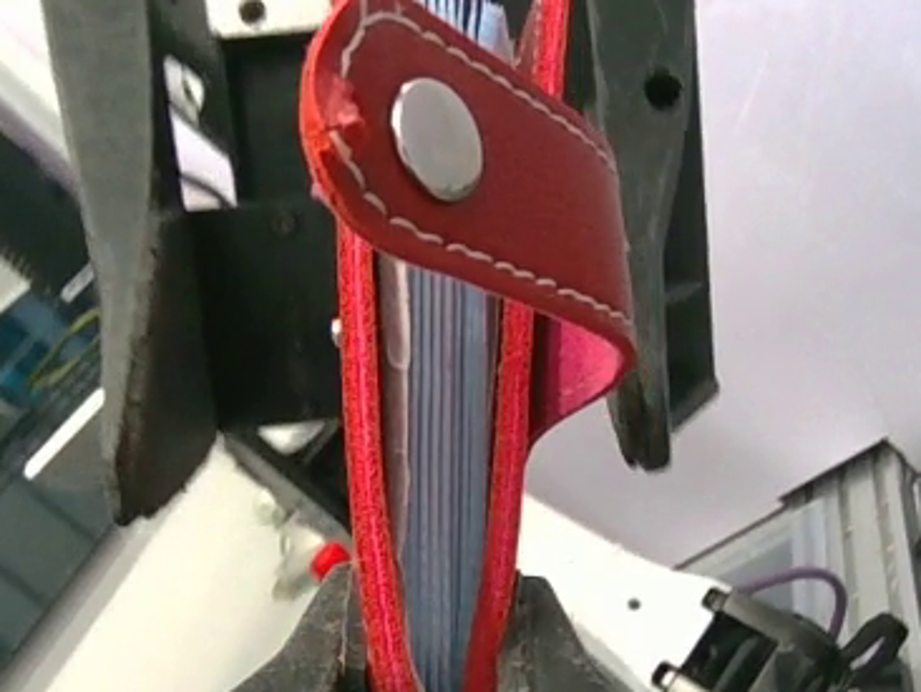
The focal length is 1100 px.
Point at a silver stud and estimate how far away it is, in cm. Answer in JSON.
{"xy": [434, 119], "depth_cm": 9.9}
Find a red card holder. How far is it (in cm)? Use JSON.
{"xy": [529, 240], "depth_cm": 10.6}
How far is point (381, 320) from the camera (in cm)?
11.1
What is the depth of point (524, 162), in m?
0.107
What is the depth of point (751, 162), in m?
0.701
